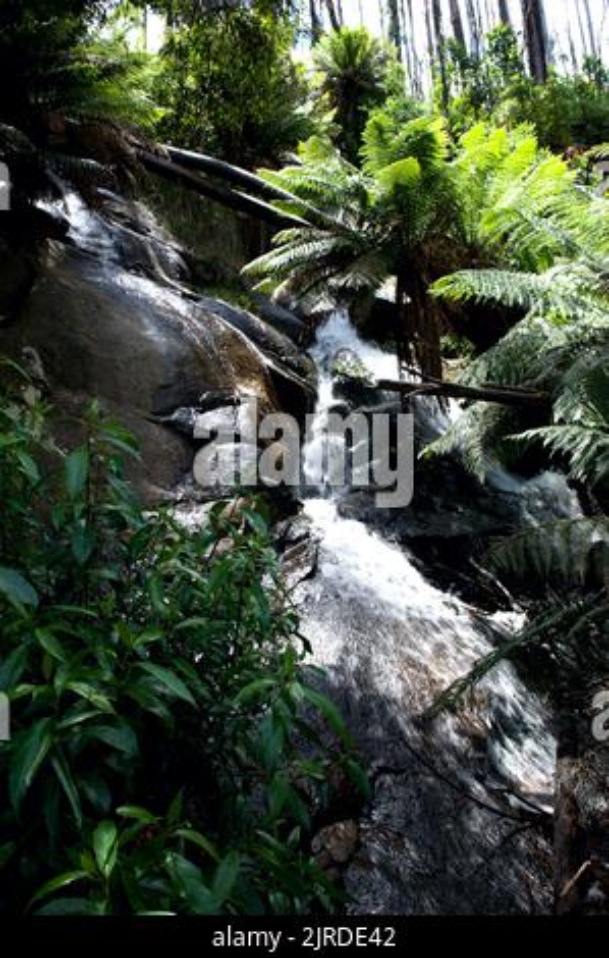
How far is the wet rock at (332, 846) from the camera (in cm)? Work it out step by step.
Endpoints: (336, 822), (336, 867)
Actual size ≈ 14.5 cm
Apparent size = 867 - 822 = 45 px
Focal length ≈ 730 px
Depth = focal length * actual size / apparent size = 730 * 14.5 / 45 = 235.2 cm
